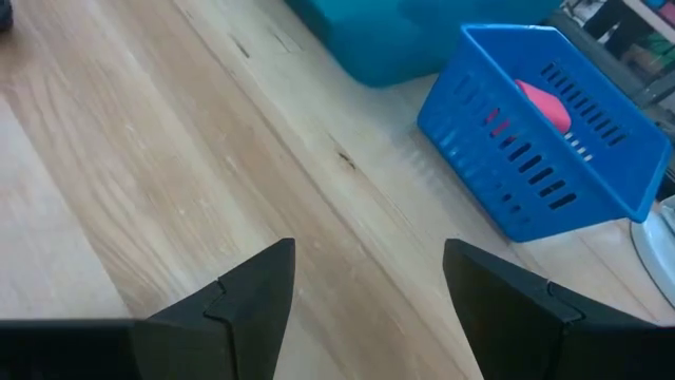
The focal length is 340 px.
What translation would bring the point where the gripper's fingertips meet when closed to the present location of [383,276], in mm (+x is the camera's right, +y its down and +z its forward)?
(7, 15, 28)

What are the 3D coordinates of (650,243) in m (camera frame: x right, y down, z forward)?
(0.222, 0.036, 0.243)

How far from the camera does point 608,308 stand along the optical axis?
0.210 feet

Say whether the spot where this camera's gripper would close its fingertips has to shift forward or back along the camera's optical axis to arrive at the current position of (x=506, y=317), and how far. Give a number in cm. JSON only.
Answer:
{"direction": "back", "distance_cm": 3.5}

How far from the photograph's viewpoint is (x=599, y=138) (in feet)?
0.812

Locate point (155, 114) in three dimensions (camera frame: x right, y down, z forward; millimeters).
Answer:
(-69, -29, 128)

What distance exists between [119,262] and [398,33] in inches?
6.11

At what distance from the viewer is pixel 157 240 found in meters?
0.105

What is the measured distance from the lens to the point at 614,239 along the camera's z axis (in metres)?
0.242

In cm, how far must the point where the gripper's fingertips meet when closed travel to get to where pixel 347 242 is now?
2.9

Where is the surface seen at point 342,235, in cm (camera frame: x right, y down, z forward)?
(0.1, 1.7, 13.8)

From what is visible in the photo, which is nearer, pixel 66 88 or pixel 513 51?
pixel 66 88

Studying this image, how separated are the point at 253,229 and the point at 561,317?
9.3cm

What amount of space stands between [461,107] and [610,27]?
2.991 m

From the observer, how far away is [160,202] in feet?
0.367

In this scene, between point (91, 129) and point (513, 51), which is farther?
point (513, 51)

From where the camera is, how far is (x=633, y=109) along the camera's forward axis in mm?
233

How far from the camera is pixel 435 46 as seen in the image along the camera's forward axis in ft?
0.655

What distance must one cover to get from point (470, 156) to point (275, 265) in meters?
0.135

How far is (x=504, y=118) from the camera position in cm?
15.7

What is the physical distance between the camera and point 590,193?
0.141 metres

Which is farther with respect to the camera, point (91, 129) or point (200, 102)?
point (200, 102)

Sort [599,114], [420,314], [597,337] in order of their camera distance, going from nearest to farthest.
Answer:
[597,337]
[420,314]
[599,114]

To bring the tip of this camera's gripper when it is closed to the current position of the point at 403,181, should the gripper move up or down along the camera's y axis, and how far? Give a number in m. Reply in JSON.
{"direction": "up", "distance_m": 0.024}

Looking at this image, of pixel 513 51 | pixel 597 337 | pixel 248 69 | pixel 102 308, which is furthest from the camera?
pixel 513 51

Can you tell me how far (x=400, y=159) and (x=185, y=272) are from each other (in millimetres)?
118
